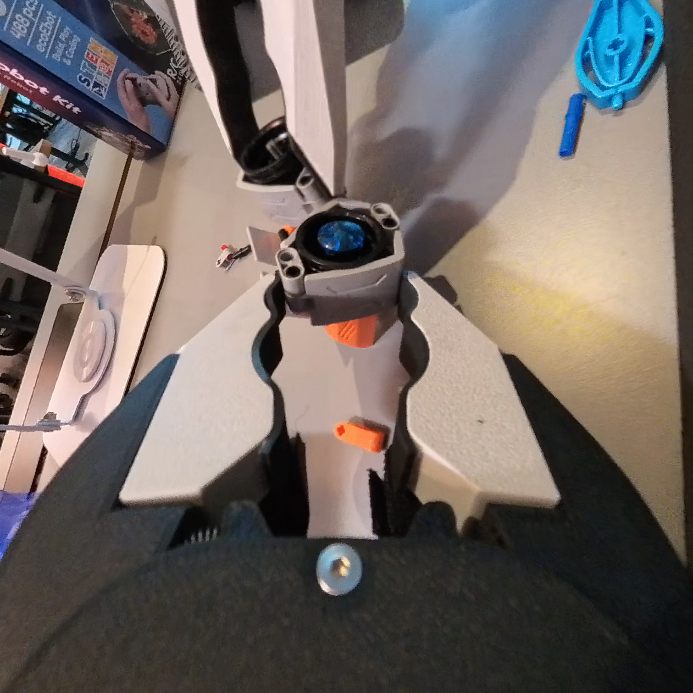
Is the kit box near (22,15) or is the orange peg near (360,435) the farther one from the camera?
The kit box.

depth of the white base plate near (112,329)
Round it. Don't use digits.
Thirty-five centimetres.

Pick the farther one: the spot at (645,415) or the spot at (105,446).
The spot at (645,415).

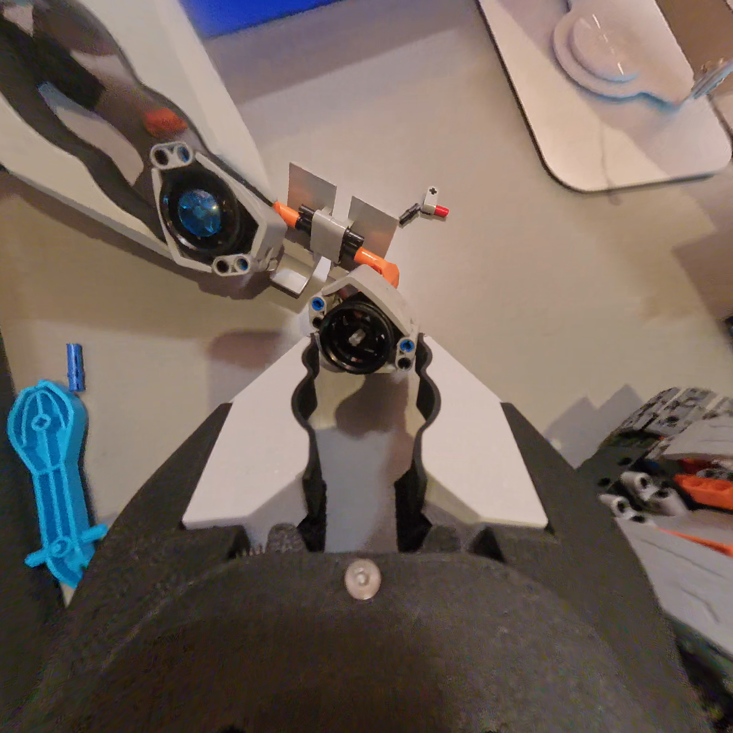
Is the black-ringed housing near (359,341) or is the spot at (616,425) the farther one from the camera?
The spot at (616,425).

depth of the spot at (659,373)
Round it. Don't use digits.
Twenty centimetres.

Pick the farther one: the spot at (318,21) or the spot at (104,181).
The spot at (318,21).

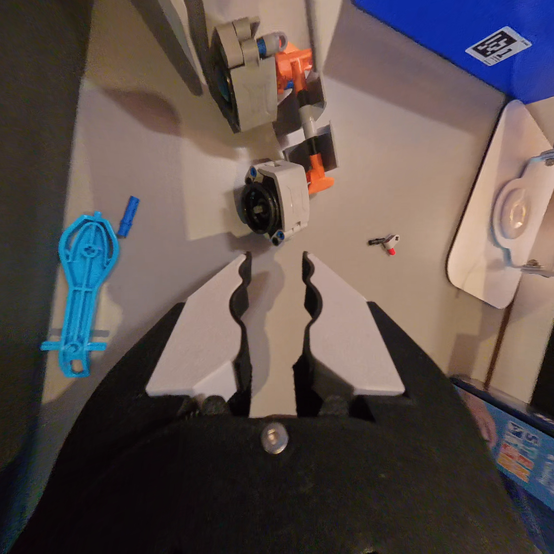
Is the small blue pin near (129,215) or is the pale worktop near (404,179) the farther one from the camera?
The pale worktop.

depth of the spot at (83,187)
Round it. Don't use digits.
Thirteen centimetres.

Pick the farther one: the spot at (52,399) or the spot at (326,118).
The spot at (326,118).

